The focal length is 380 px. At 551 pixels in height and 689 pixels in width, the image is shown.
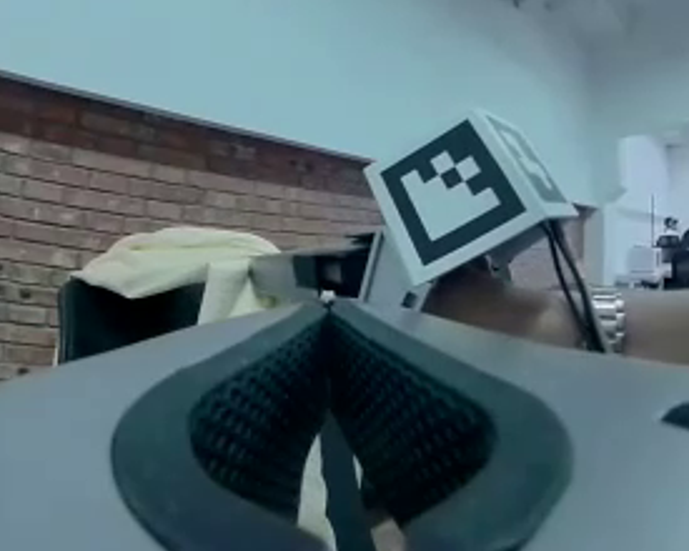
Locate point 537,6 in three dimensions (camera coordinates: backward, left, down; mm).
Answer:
(-2157, -1519, -1875)

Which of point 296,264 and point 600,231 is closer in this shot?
point 296,264

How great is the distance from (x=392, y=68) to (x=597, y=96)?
2830mm

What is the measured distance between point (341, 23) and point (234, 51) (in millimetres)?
472

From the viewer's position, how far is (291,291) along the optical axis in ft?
0.772

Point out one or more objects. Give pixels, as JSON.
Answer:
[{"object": "garment", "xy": [166, 259]}]

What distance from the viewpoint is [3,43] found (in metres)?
0.588

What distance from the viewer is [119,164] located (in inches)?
37.21

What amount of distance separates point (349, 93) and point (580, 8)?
260.7 cm

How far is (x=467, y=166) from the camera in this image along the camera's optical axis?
0.155 metres

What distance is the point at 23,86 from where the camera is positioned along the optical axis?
729 millimetres

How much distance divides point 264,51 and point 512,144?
1114mm

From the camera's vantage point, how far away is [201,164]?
3.591ft

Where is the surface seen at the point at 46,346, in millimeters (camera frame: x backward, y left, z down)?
(-934, 803, 259)

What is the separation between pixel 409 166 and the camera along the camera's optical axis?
16.7cm

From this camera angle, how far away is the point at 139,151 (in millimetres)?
969

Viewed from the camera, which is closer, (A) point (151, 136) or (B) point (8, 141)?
(B) point (8, 141)

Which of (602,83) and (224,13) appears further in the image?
(602,83)
